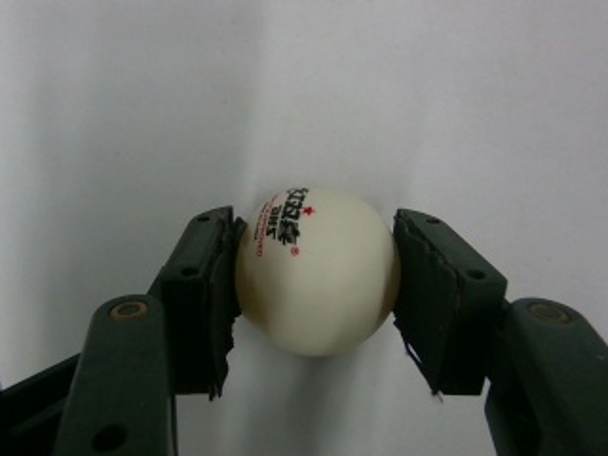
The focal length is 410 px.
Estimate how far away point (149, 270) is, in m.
0.12
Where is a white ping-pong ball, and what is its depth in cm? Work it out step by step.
Position in the image: (320, 272)
Opposite edges: (318, 189), (318, 356)
Size in pixels = 356 - 189 = 167 px
Real size ≈ 3.2 cm
Distance = focal length · real size / size in pixels = 410 · 3.2 / 167 = 7.9 cm
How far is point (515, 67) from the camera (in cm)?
11.2
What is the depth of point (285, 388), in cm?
12.5
